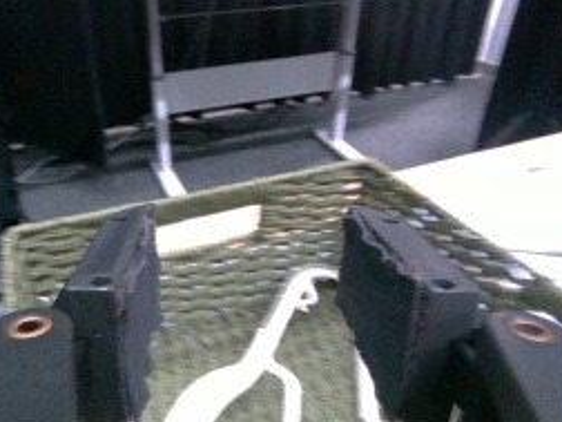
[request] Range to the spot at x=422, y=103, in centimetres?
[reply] 266 cm
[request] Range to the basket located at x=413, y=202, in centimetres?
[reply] 33 cm
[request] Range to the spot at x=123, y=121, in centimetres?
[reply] 221 cm
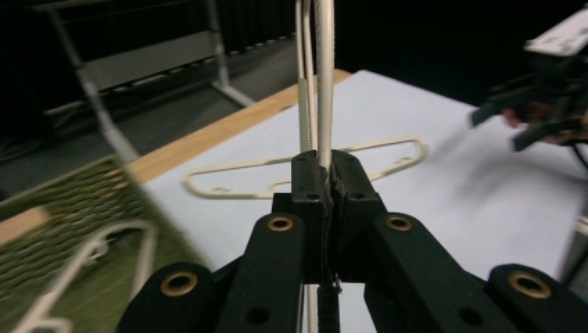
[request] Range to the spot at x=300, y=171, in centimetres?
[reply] 10 cm
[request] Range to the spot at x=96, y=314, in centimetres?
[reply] 32 cm
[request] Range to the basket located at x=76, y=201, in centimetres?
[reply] 33 cm
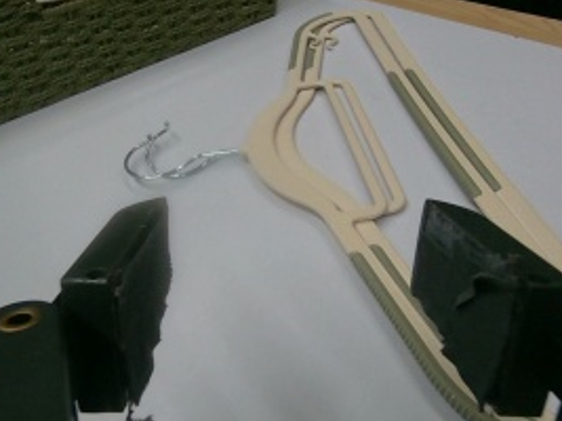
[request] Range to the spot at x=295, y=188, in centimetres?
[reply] 27 cm
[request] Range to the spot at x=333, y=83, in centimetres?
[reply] 36 cm
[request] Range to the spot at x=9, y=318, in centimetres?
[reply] 7 cm
